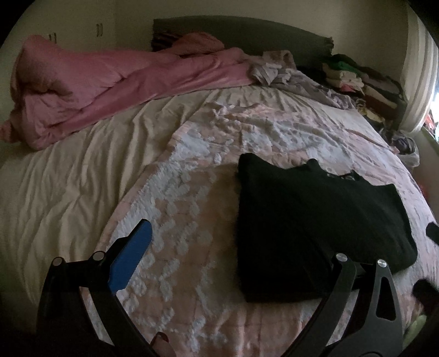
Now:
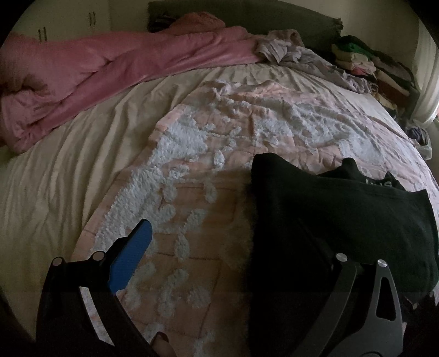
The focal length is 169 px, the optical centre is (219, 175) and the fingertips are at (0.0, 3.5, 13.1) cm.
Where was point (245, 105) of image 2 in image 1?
[237, 123]
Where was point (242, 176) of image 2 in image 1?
[233, 168]
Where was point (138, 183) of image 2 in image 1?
[163, 171]
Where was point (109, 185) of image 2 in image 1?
[140, 173]
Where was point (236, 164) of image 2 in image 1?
[229, 161]
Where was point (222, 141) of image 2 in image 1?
[219, 148]
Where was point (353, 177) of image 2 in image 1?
[314, 171]
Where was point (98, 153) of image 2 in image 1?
[126, 152]
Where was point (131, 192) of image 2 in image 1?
[158, 176]
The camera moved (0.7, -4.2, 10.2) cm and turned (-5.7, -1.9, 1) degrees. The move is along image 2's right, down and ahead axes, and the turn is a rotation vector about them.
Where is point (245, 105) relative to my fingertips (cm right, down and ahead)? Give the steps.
Match in image 1: (237, 123)
Lens distortion: small
Corrected for the turn = (237, 123) rotated by (5.7, 1.9, -1) degrees = (242, 103)
Shift in x = 242 - 245 = -3 px, too small to triangulate
Estimated depth: about 30.5 cm
Right of the camera: about 5.2 cm
Down from the camera: about -13.5 cm
Offset = (right, down, depth) - fingertips = (5.2, -13.5, 30.5) - (0.0, 3.5, 13.1) = (5.2, -17.0, 17.4) cm
Between the fingers? no
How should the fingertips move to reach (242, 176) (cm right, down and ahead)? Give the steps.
Match in image 1: (233, 168)
Lens distortion: small
Corrected for the turn = (233, 168) rotated by (5.7, 1.9, -1) degrees = (239, 151)
Shift in y = 151 - 176 = -25 px
Pixels from centre = 151 - 175 = -24 px
Depth = (focal length * move down - pixels from centre * move ahead) / shift = (169 * (-4.2) - (-24) * 10.2) / (-25) = (-709.8 - (-244.8)) / (-25) = -465 / (-25) = 18.6 cm
Right of the camera = (x - centre x) * depth / focal length = (242 - 219) * 18.6 / 169 = 2.5 cm
Down from the camera = (y - centre y) * depth / focal length = (176 - 175) * 18.6 / 169 = 0.1 cm
Offset = (right, down, depth) - fingertips = (2.5, 0.1, 18.6) - (0.0, 3.5, 13.1) = (2.5, -3.4, 5.5) cm
Between the fingers? no
